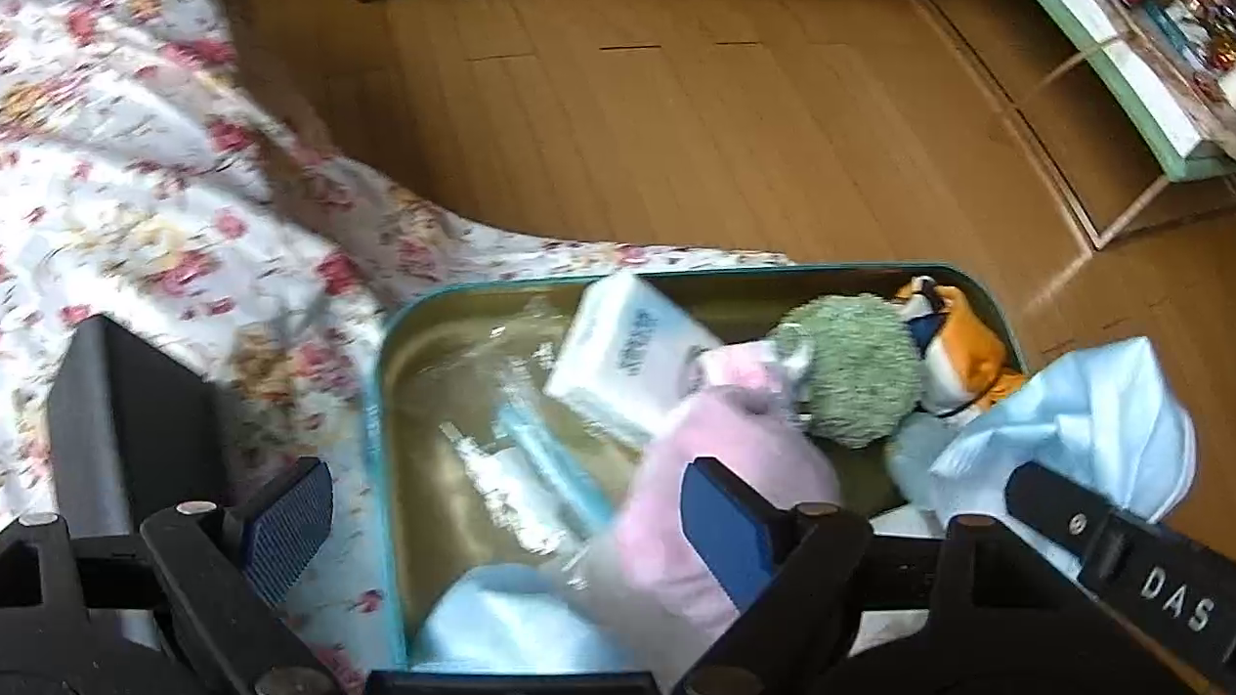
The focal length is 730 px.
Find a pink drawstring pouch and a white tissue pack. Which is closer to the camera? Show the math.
Pink drawstring pouch: at (761, 451), depth ≈ 20.1 cm
White tissue pack: at (628, 349), depth ≈ 24.5 cm
Depths: 20.1 < 24.5
Answer: pink drawstring pouch
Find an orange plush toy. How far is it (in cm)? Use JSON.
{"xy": [960, 349], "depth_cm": 26.6}
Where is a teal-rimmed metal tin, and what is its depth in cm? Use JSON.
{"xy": [377, 409], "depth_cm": 23.7}
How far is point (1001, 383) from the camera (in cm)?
26.8
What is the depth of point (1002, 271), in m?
0.838
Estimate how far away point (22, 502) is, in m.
0.215
